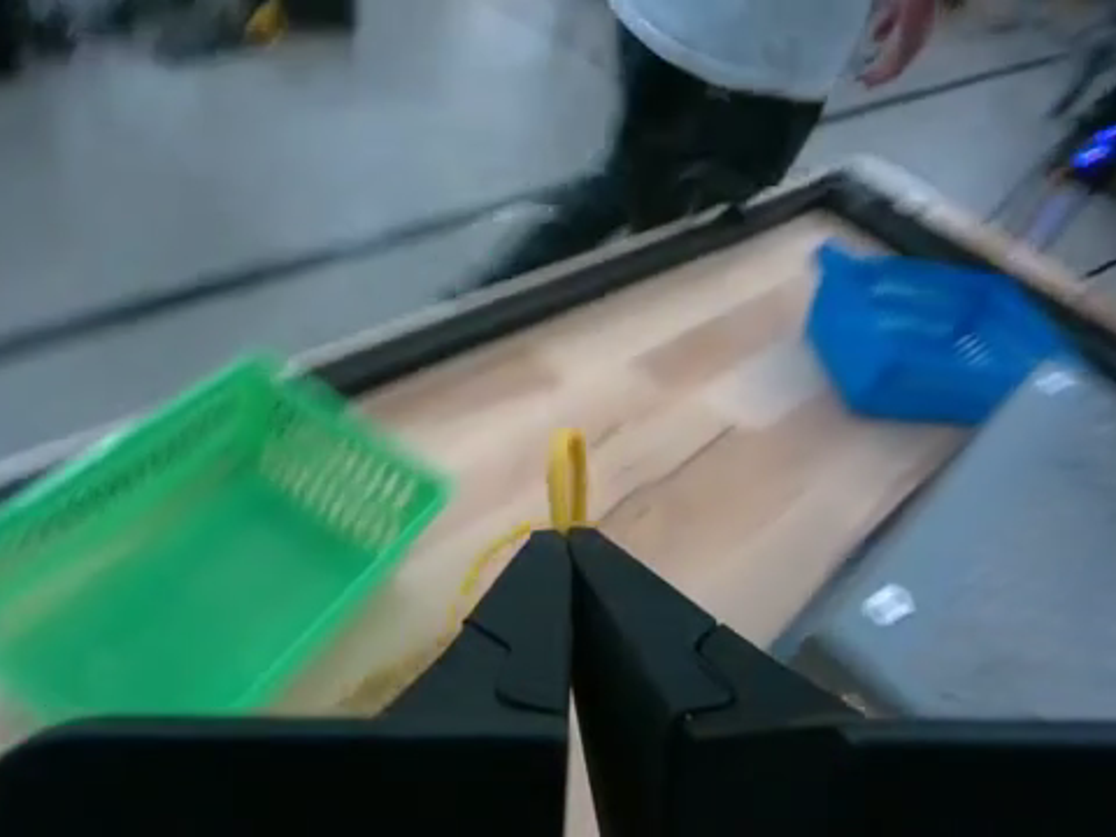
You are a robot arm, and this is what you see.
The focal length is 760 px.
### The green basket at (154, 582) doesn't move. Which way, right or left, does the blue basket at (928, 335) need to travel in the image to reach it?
left

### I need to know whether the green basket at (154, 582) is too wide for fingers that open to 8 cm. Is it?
yes

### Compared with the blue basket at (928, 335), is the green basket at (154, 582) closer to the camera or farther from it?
closer

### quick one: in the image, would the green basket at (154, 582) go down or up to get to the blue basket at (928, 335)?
up

